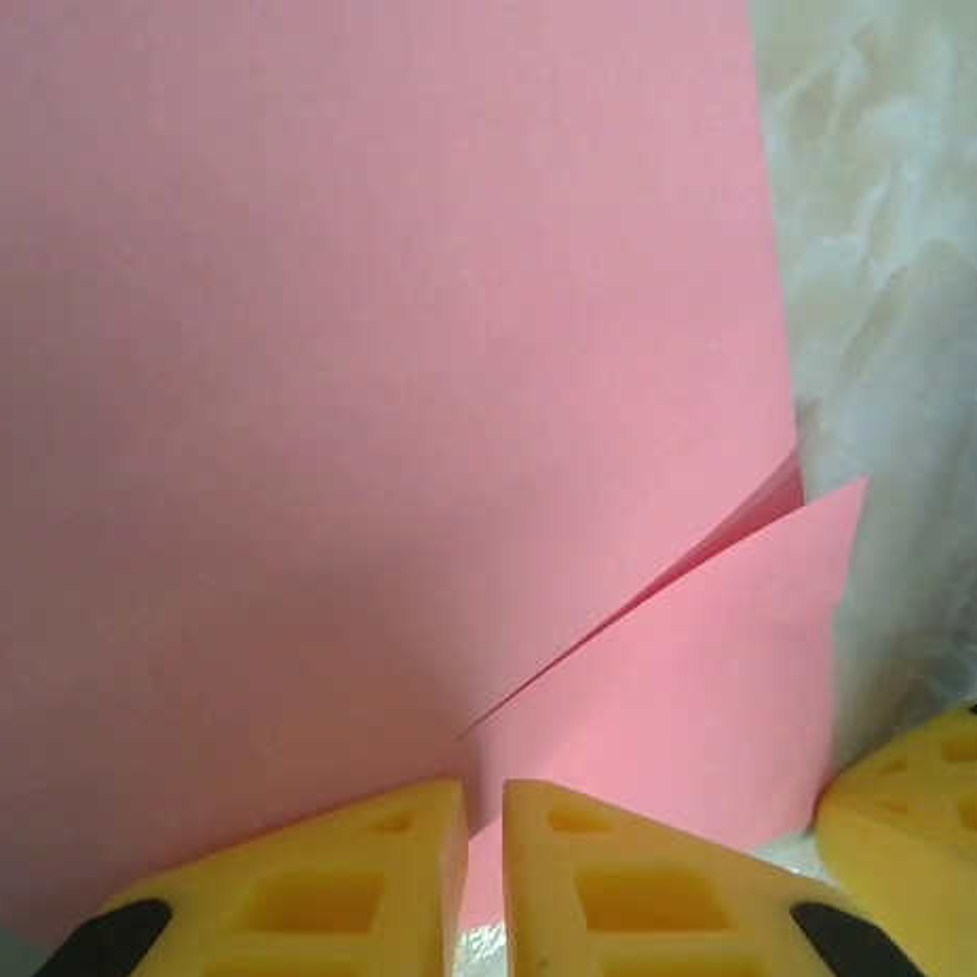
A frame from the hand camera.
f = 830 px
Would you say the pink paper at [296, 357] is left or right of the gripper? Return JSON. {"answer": "left"}
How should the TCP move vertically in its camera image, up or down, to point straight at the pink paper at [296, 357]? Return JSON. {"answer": "up"}
